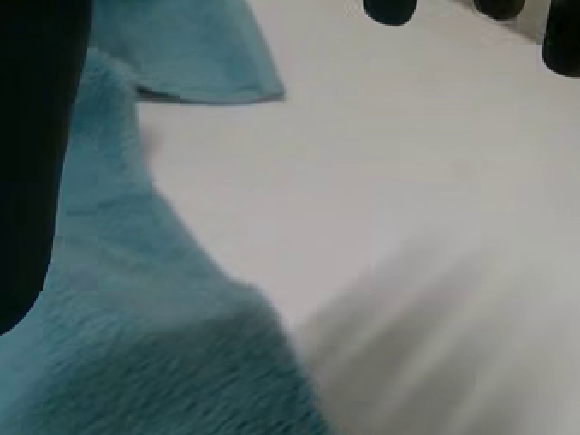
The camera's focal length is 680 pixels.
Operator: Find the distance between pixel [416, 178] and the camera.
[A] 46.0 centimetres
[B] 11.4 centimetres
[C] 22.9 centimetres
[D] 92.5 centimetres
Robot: [A]
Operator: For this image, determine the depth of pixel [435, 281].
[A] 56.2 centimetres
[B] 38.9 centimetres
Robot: [B]
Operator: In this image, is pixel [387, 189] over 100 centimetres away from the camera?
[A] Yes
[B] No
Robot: [B]
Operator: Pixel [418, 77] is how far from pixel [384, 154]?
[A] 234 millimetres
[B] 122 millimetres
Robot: [B]
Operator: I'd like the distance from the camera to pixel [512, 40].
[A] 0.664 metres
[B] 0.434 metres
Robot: [A]
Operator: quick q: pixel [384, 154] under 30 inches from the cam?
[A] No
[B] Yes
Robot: [B]
